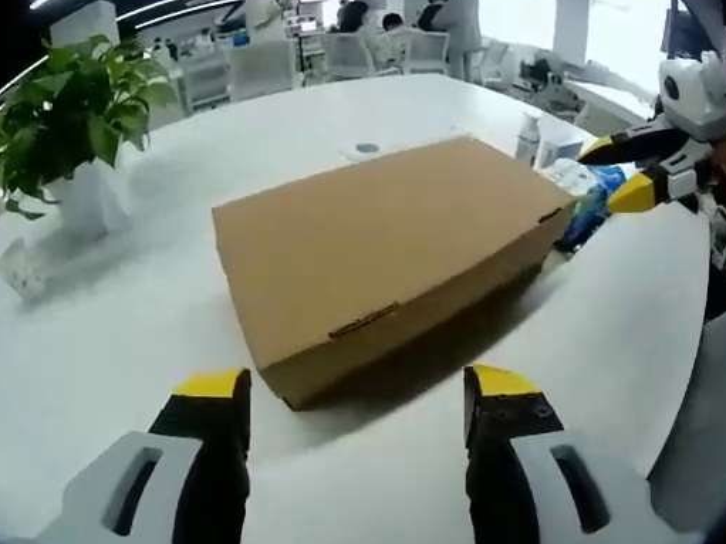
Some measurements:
Do you think the shoe box near column 394, row 260 or point column 502, row 156 is closer to the camera? -> The shoe box near column 394, row 260
Tell which is farther away: point column 465, row 343 or point column 198, row 22. -> Point column 198, row 22
Tell me the distance between the camera and point column 124, row 67. -> 0.26 m
Guess how far point column 178, row 137 is from the lens. -> 0.62 m
How far back from the lens is point column 448, row 253? -> 0.18 m
Guess how far point column 276, row 164 is from the lens. -> 0.46 m
